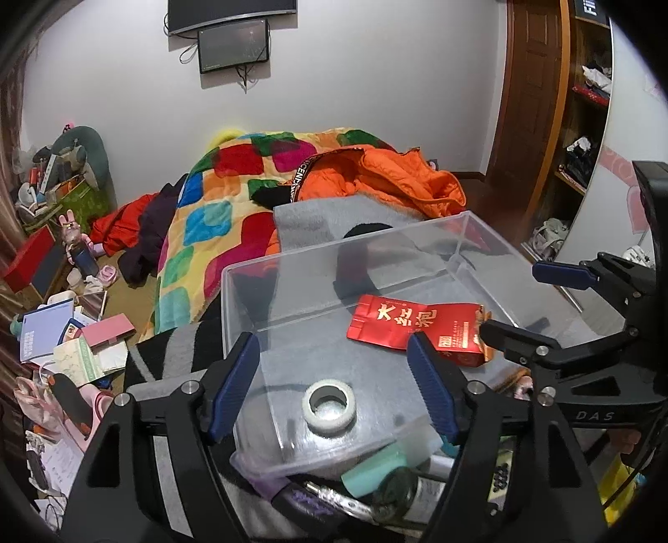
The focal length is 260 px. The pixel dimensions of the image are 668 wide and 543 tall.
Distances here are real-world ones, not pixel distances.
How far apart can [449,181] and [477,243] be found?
0.36 metres

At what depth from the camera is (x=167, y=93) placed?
99.4 cm

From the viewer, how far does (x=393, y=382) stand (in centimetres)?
19.5

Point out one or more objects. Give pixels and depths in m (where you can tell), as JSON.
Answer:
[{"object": "colourful quilt", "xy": [234, 196], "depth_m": 0.611}, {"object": "clear plastic bin", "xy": [443, 228]}, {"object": "orange jacket", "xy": [388, 180], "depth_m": 0.452}, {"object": "red foil tea packet", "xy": [416, 326]}, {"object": "white tape roll", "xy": [329, 403], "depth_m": 0.181}, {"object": "wooden door", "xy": [530, 105]}]

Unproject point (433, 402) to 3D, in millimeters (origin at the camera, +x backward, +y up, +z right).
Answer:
(-79, -48, 36)

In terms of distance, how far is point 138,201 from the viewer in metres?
0.83

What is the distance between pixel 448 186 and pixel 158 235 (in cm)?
82.8

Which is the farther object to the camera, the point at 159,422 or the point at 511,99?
the point at 511,99

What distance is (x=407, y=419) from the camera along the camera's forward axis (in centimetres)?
17.0

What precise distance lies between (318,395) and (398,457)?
0.242 ft

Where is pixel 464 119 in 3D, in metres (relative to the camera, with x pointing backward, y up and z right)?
(-1.690, 1.264, 1.100)

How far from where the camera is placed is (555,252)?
1.05 metres

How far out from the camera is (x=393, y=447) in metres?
0.14

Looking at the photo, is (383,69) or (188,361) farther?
(383,69)

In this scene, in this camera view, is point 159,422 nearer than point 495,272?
Yes

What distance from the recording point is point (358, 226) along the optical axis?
34.0cm

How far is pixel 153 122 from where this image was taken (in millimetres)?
1074

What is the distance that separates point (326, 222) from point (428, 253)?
15.0 cm
